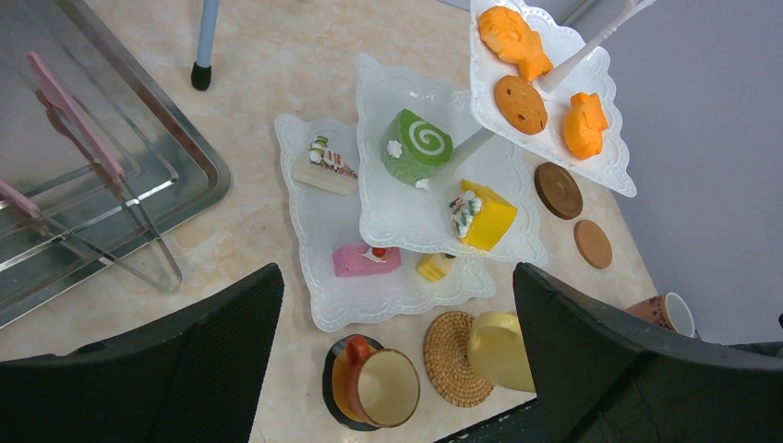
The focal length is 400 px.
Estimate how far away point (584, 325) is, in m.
0.094
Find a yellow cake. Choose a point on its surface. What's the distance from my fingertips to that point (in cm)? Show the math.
Where the fingertips would meet: pixel (397, 273), depth ≈ 14.9 cm
Yellow cake: pixel (482, 211), depth ≈ 33.0 cm
Forward = object depth − fingertip depth = 33.0 − 14.9 = 18.1 cm
Right of the fingertips ≈ 7.0 cm
Down from the fingertips ≈ -2.7 cm
Straight-line distance = √(forward² + right² + down²) = √(18.1² + 7.0² + (-2.7)²) = 19.6 cm
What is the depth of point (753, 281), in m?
0.686
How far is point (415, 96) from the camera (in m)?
0.389
